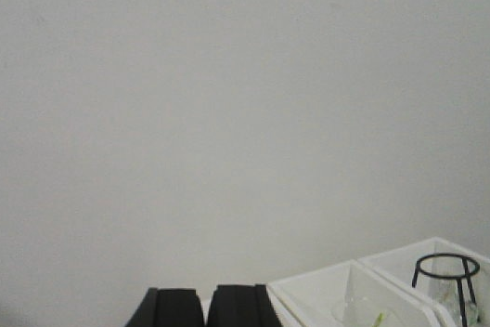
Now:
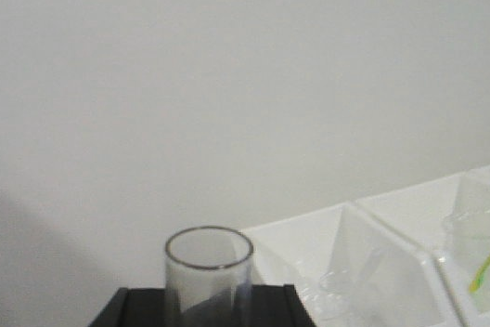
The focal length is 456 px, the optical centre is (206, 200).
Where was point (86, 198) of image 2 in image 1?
[39, 281]
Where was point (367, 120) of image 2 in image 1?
[279, 214]
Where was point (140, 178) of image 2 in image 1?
[88, 264]
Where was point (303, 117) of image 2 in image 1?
[227, 212]
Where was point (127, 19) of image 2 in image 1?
[81, 134]
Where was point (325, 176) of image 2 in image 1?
[246, 259]
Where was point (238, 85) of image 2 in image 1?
[175, 187]
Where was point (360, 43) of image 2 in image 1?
[273, 155]
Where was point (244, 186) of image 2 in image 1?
[179, 268]
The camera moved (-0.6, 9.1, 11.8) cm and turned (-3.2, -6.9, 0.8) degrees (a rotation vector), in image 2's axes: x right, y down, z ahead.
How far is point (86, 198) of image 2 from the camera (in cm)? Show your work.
In image 1: (39, 281)
Lens distortion: small
With the camera's turn undone = (39, 281) rotated by (3.2, 6.9, -0.8) degrees = (101, 254)
Parallax in y = 254 - 198 = 56 px
Pixels from centre = 254 - 200 = 54 px
Depth = (focal length * move down - pixels from centre * move ahead) / parallax = (456 * 9.1 - 54 * 11.8) / 56 = (4149.6 - 637.2) / 56 = 3512.4 / 56 = 62.7 cm
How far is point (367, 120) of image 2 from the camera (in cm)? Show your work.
In image 1: (279, 214)
Lens distortion: small
With the camera's turn undone = (279, 214) rotated by (3.2, 6.9, -0.8) degrees = (337, 187)
Parallax in y = 187 - 120 = 67 px
Pixels from centre = 187 - 200 = -13 px
Depth = (focal length * move down - pixels from centre * move ahead) / parallax = (456 * 9.1 - (-13) * 11.8) / 67 = (4149.6 - (-153.4)) / 67 = 4303 / 67 = 64.2 cm
